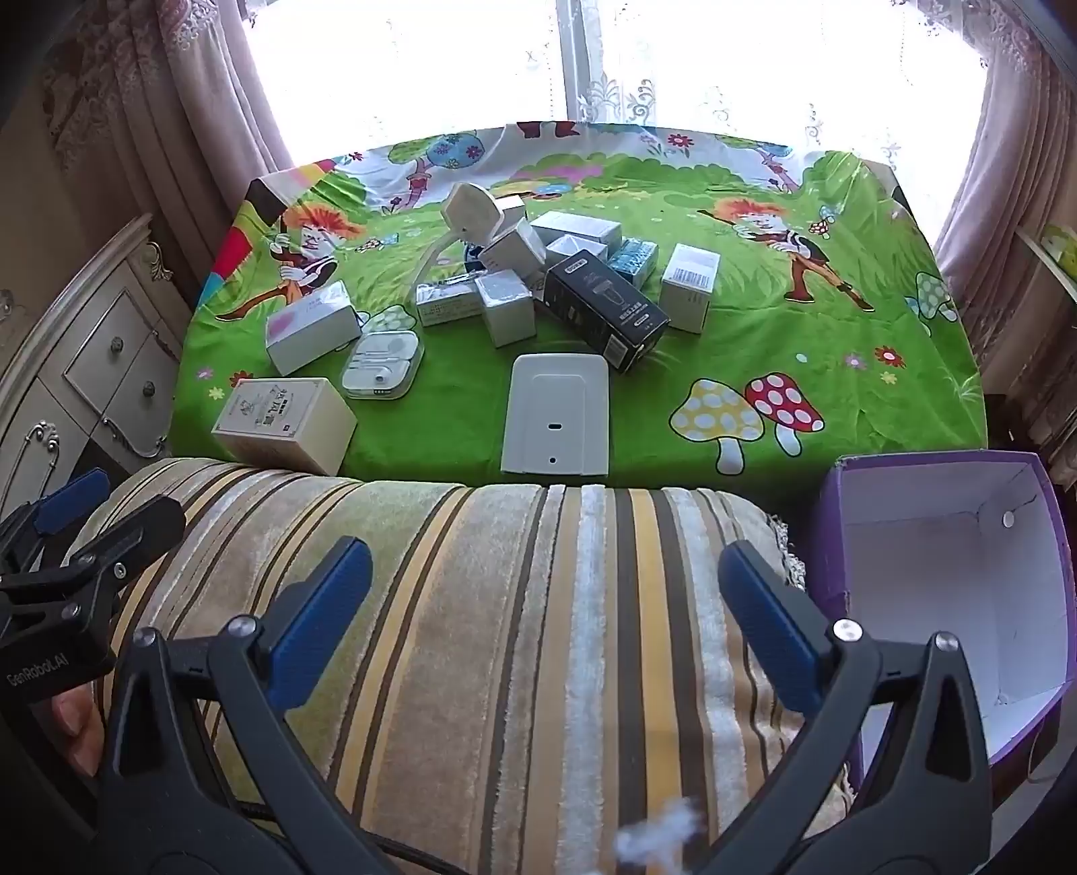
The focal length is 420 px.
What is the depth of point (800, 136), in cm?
54.6
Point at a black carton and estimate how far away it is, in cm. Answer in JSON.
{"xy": [606, 310], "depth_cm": 26.2}
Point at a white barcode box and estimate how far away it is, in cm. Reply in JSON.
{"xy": [690, 287], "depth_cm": 28.0}
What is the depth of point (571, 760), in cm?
8.5
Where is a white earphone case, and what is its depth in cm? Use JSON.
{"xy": [381, 364], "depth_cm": 29.9}
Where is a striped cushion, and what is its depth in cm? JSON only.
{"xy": [505, 640], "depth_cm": 11.7}
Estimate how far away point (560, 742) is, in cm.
9.0
